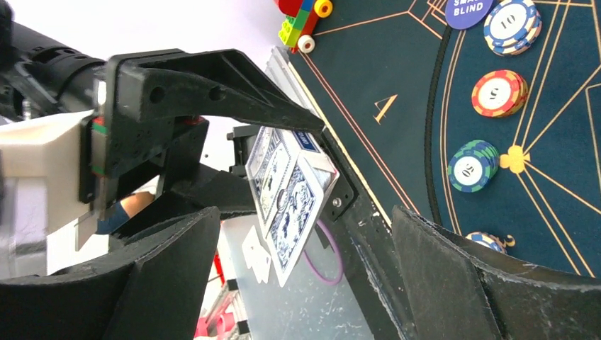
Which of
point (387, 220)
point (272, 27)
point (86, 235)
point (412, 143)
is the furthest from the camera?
point (86, 235)

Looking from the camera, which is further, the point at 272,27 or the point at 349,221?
the point at 272,27

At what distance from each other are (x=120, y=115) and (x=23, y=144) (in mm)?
35

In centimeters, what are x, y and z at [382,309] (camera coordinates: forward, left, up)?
(38.9, -9.7, -17.3)

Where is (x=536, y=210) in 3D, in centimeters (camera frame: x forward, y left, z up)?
(25.2, -19.1, -3.0)

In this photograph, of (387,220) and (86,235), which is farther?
(86,235)

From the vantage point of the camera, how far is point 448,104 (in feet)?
1.051

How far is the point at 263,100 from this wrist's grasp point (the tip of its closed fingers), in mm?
88

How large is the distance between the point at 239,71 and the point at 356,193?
0.283 metres

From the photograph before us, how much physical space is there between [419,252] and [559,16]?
25.6cm

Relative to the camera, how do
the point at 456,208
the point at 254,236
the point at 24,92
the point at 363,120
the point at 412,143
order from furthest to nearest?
the point at 254,236 > the point at 363,120 > the point at 412,143 > the point at 456,208 > the point at 24,92

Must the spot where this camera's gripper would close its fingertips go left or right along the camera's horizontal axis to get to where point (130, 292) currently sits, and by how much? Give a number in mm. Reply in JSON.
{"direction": "left", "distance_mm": 40}

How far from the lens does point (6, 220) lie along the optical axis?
0.335 ft

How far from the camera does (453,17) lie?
310 millimetres

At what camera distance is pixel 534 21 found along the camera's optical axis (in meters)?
0.246

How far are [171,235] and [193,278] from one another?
22mm

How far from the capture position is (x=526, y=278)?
0.215ft

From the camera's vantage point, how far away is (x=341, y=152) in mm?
467

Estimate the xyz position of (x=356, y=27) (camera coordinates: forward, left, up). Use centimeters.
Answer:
(44.5, -7.3, 21.3)

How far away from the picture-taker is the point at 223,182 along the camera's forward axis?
9.16 inches

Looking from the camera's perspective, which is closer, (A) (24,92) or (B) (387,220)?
(A) (24,92)

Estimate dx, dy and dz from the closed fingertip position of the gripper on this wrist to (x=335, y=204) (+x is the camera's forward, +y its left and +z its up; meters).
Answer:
(0.313, -0.046, -0.019)

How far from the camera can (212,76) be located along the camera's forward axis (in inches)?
7.44

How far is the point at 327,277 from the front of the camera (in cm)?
48.3

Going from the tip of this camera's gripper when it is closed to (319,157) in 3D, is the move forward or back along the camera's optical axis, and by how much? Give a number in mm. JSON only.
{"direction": "forward", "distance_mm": 24}

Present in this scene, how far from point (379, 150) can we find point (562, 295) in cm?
36.1

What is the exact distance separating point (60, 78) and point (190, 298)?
14.5 cm
